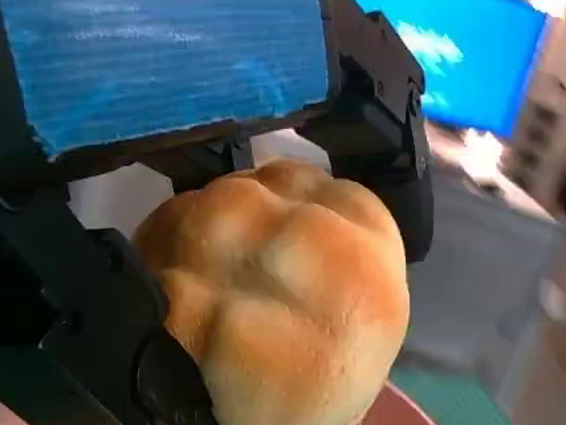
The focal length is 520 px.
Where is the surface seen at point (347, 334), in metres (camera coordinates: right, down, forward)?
(0.014, 0.025, 0.108)

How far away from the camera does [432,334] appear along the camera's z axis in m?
1.037

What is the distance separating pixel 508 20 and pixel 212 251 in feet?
4.441

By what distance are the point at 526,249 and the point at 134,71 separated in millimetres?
1027

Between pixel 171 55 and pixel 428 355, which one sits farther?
pixel 428 355

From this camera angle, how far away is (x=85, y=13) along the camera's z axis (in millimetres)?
59

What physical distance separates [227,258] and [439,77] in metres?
1.279

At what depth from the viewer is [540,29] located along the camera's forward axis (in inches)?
48.74

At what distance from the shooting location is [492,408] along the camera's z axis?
477 millimetres

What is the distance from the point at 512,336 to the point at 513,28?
75.5 cm

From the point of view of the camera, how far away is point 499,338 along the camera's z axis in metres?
1.016

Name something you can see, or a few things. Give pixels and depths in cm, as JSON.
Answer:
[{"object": "bun", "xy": [273, 298], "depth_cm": 10.8}]

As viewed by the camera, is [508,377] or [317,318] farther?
[508,377]

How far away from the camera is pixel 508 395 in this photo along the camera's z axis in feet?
3.406

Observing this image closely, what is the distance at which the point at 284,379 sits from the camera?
104 mm

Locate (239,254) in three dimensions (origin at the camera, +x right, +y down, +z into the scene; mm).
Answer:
(-9, 9, 111)

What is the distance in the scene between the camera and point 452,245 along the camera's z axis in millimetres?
982
